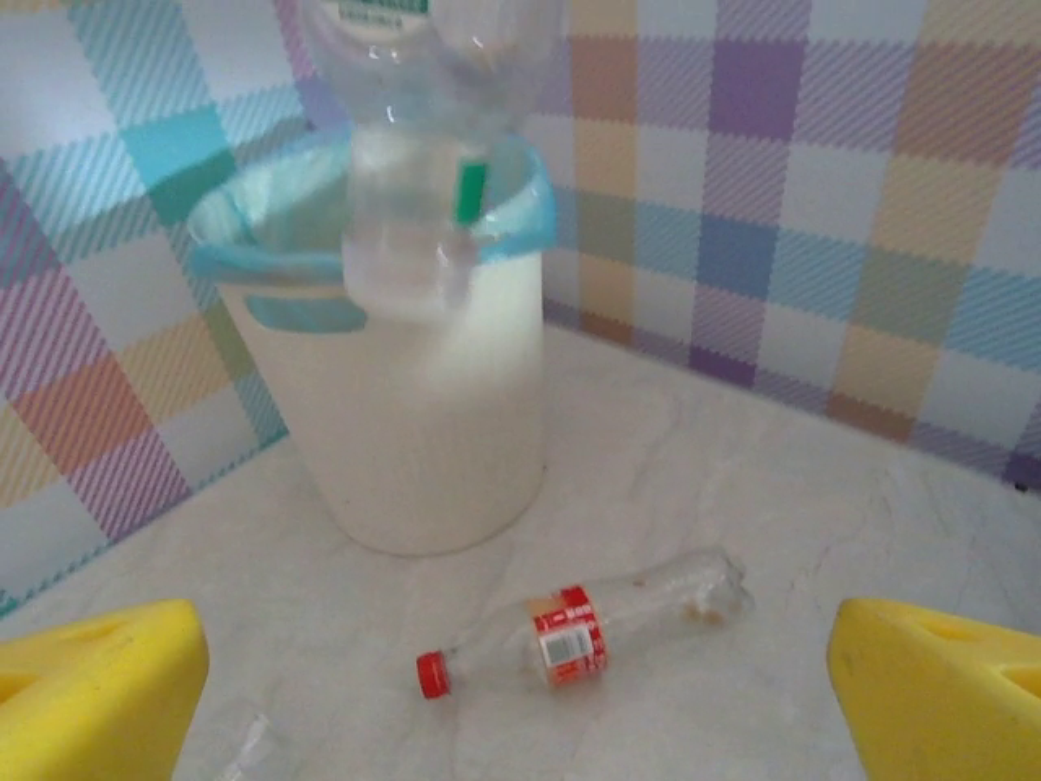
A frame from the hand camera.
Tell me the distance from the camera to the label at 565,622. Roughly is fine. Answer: Approximately 17 inches
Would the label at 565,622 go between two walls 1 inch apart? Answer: No
